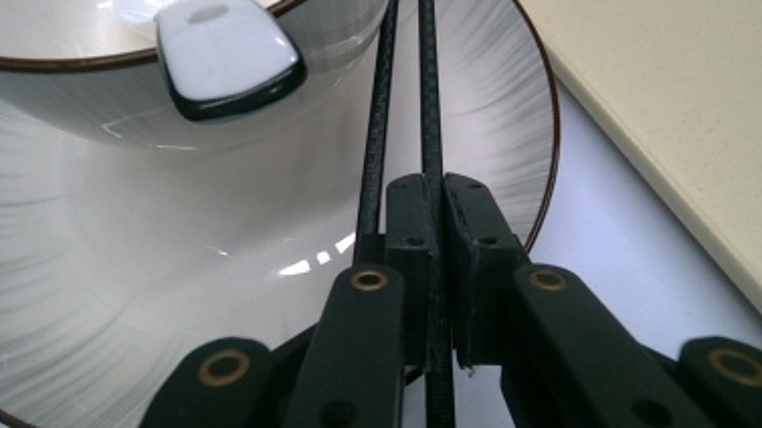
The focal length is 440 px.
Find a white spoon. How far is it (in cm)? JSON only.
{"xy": [223, 55], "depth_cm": 5.8}
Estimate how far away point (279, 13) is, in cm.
7.8
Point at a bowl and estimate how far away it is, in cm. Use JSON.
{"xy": [83, 75], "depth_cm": 7.5}
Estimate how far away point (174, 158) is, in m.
0.142
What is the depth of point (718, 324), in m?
0.123
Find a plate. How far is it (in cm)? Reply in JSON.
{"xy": [89, 277], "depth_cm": 12.3}
